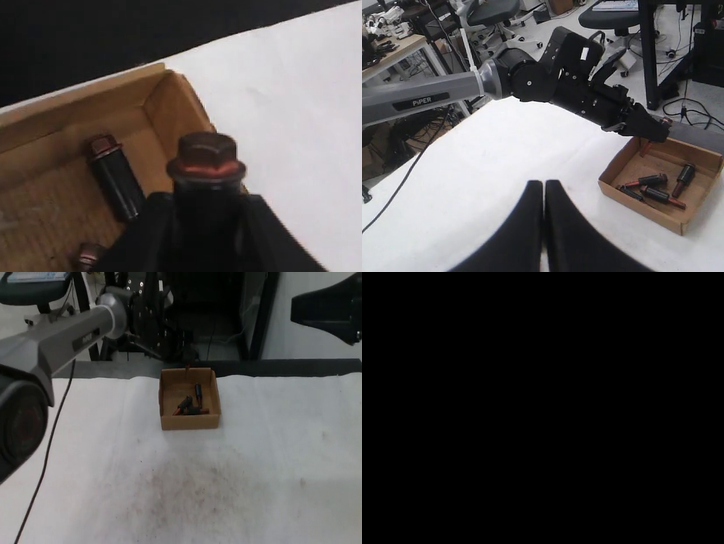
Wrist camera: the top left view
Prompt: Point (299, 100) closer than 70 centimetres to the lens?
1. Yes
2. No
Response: 1.

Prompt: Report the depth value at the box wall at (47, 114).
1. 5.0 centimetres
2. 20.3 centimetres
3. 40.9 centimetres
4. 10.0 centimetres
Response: 2.

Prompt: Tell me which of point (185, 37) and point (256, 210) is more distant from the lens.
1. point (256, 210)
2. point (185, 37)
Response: 2.

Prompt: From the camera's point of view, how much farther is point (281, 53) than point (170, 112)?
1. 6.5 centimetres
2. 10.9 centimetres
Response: 2.

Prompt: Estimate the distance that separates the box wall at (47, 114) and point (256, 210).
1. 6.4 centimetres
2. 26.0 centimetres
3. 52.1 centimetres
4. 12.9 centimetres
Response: 4.

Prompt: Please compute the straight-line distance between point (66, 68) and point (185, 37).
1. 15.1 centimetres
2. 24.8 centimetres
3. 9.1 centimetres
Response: 3.

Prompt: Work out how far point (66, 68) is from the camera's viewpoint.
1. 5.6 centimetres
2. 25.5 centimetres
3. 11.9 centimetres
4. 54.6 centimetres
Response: 2.

